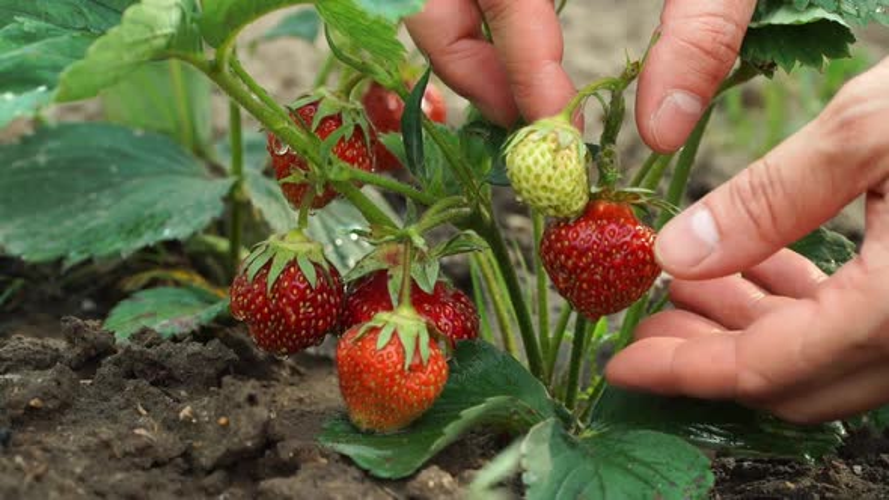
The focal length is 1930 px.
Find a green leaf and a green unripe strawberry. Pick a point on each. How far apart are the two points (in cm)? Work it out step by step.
Green leaf: pixel (716, 423), depth: about 47.7 cm
Green unripe strawberry: pixel (549, 167), depth: about 44.1 cm
Gap in the image plane: about 7.5 cm
Depth gap = 47.7 - 44.1 = 3.6 cm
Distance = sqrt(gap in the image plane^2 + depth gap^2) = sqrt(7.5^2 + 3.6^2) = 8.3 cm
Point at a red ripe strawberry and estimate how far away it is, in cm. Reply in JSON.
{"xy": [425, 304], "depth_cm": 46.7}
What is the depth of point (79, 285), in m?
0.657
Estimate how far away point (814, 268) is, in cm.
50.8
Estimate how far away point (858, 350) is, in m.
0.433
